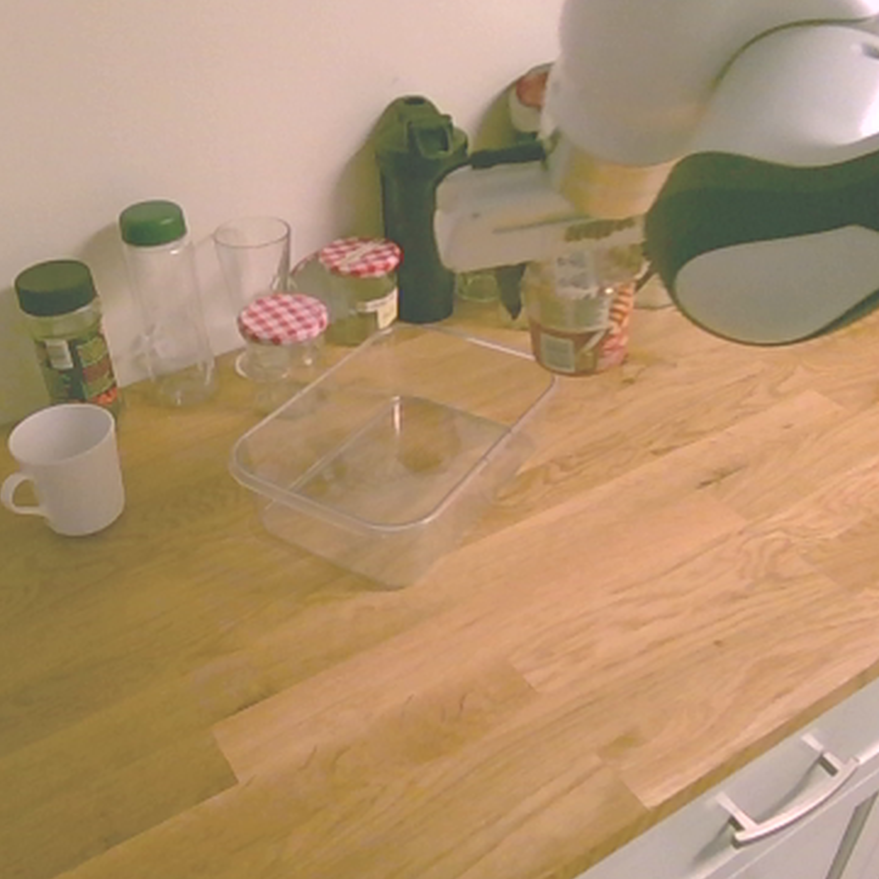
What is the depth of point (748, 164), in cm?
37.9
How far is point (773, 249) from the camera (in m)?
0.375
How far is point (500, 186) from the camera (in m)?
0.545
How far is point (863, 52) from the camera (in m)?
0.388
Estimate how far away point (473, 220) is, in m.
0.557
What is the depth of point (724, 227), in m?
0.382
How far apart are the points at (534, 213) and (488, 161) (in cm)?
4.6
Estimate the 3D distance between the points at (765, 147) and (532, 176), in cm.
18.2
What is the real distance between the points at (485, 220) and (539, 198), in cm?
3.3
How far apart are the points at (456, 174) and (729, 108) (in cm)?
17.0
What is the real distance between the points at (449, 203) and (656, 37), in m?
0.171
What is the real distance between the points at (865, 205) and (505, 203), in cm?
23.1
